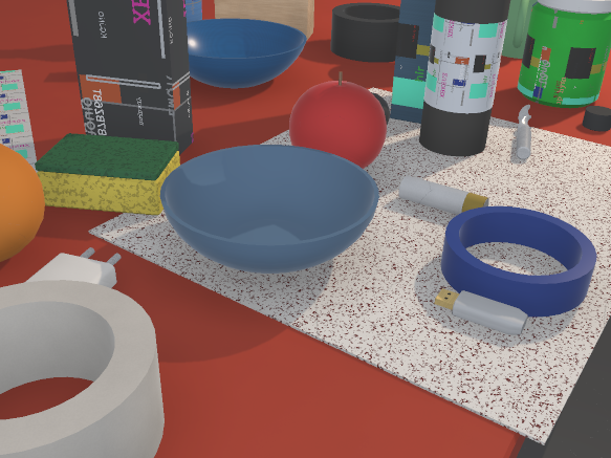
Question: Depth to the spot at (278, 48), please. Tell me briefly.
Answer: About 79.9 centimetres from the camera.

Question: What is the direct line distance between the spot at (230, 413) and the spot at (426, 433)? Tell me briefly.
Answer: About 9.5 centimetres apart.

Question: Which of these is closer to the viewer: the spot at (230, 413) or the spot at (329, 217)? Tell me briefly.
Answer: Closer: the spot at (230, 413)

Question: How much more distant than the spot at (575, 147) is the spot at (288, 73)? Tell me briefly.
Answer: The spot at (288, 73) sits 16.3 centimetres further back.

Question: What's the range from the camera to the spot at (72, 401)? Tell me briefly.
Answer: I'd say 27.5 centimetres.

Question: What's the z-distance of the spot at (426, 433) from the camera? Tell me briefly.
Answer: I'd estimate 32.8 centimetres.

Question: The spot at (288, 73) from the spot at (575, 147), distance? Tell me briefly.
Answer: Just about 32.9 centimetres.

